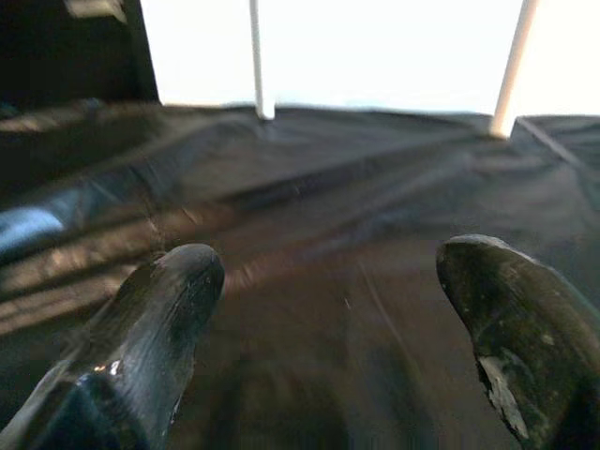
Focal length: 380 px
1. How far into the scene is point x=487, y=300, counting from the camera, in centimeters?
Point x=487, y=300 sits about 7.8 cm away.
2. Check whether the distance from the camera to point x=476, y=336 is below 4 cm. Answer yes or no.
no
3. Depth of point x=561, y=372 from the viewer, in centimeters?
Close to 6.1 cm.
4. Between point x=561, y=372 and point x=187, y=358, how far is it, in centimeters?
That's roughly 6.8 cm.
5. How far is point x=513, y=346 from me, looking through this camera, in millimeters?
70 mm from the camera.
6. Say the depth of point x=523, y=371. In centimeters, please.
6.8 cm from the camera.
